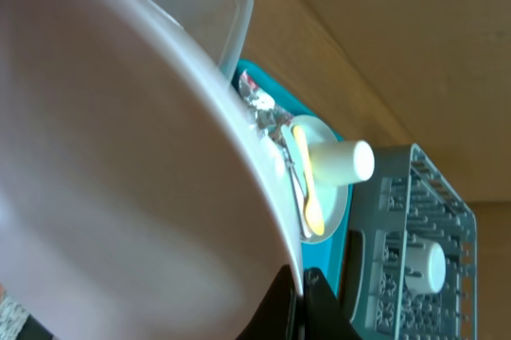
Q1. Which way should a virtual pan shift the view, left or right, so that the small white cup at <342, 159> drifts toward the edge?
A1. left

Q2. If the small white cup at <342, 159> must leave the photo by the nearest side, which way does it travel, left or right?
A2. right

